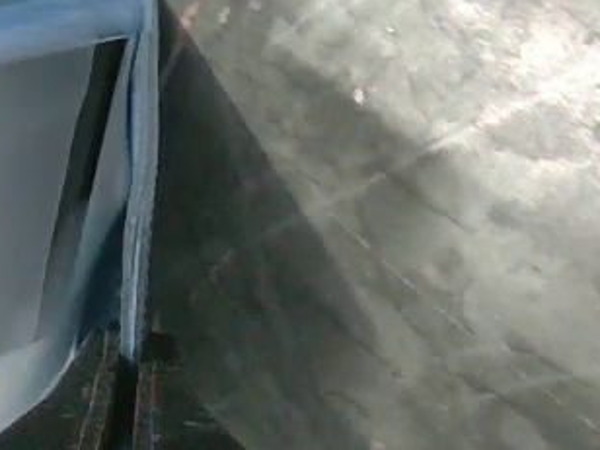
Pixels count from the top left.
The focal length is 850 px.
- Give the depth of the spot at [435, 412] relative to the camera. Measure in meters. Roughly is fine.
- I'd say 0.13 m.
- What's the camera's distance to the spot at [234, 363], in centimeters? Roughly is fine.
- Roughly 17 cm from the viewpoint.
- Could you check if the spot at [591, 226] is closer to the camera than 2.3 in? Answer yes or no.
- no
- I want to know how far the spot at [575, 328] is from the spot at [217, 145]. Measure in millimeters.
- Around 77 mm, point to point.
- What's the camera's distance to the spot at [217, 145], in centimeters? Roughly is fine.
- It's 16 cm away.
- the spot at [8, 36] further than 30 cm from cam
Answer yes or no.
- no
